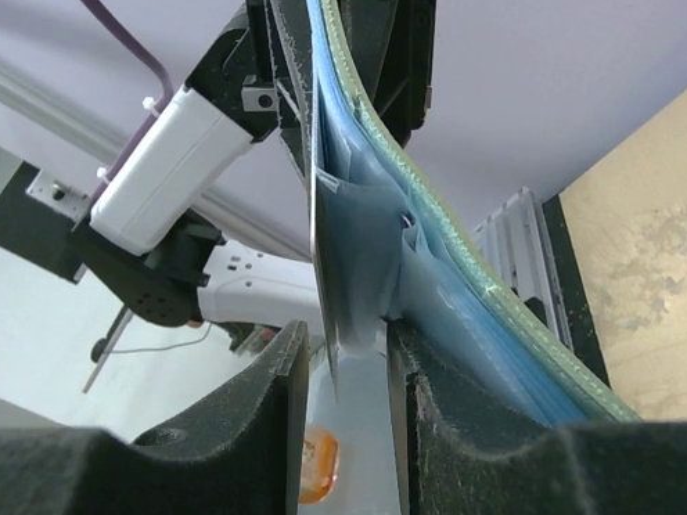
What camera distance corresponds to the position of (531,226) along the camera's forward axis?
26.95 inches

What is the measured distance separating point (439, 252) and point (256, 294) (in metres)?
0.36

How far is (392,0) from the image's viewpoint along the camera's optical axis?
17.2 cm

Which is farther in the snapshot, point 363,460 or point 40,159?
point 40,159

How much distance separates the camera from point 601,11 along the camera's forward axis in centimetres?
56.7

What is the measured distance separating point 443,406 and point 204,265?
395 mm

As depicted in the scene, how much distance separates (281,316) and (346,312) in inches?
13.33

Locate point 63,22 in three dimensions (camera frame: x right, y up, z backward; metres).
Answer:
(-0.336, 0.281, -0.653)

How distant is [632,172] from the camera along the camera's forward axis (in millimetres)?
578

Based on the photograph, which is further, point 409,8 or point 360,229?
point 409,8

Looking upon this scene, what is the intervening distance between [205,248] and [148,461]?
16.81 inches

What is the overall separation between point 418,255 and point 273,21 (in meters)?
0.12

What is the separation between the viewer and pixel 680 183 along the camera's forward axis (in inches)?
19.99

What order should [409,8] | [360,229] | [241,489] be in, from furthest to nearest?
[409,8] → [360,229] → [241,489]

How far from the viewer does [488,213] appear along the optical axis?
77.1cm

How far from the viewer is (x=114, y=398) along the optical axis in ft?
8.90

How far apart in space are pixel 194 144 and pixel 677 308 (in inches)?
15.70

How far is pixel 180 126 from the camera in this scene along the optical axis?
34.8cm

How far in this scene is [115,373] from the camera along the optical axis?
276.9 centimetres

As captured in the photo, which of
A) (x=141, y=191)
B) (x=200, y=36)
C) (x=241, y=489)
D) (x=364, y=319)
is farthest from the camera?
(x=200, y=36)

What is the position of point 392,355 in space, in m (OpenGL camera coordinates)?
(0.011, -0.022, -0.123)

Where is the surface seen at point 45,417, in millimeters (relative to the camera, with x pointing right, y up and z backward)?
(-1412, -757, -2547)

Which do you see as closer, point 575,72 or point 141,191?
point 141,191
